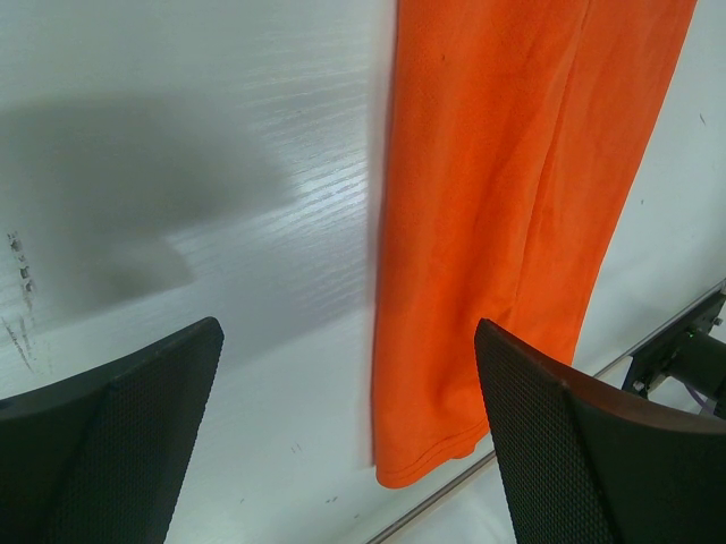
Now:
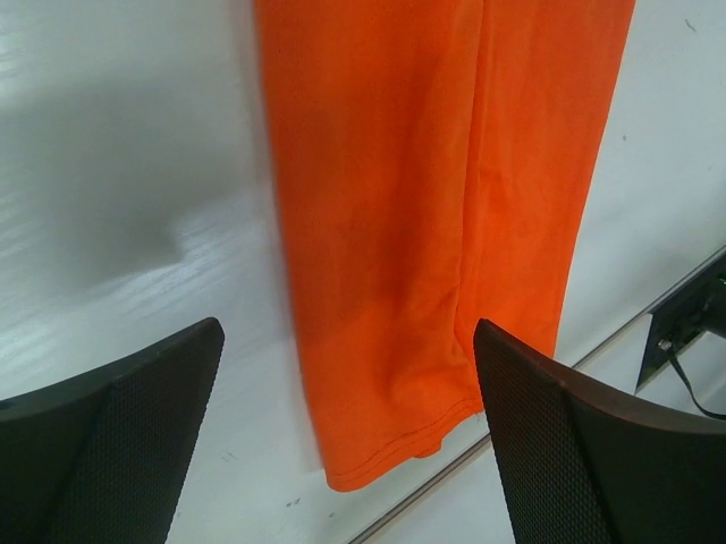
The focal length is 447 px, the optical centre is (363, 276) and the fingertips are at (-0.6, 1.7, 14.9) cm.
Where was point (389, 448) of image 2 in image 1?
[434, 449]
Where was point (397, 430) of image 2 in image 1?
[442, 432]
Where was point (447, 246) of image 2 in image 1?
[511, 269]
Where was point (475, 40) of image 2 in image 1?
[559, 100]
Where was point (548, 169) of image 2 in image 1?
[586, 212]
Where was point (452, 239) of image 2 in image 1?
[516, 264]
